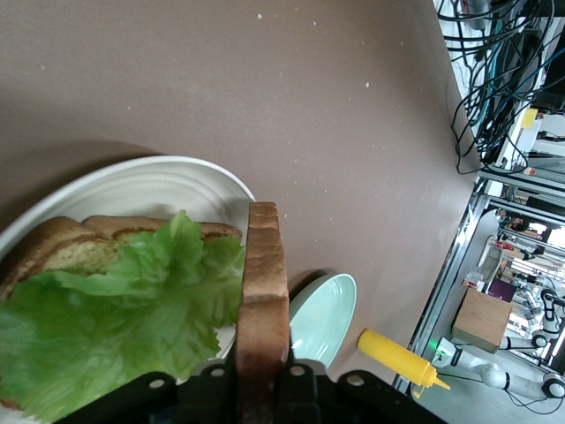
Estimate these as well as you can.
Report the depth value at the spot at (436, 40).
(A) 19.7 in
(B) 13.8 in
A
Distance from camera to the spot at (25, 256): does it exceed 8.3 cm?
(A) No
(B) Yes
B
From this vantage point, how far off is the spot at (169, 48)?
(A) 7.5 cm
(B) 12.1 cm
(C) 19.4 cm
C
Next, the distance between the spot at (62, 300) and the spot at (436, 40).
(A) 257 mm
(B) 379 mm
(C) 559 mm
C
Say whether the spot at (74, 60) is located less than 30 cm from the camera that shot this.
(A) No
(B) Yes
B
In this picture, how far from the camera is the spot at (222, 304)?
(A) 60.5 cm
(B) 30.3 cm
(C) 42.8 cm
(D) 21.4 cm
D
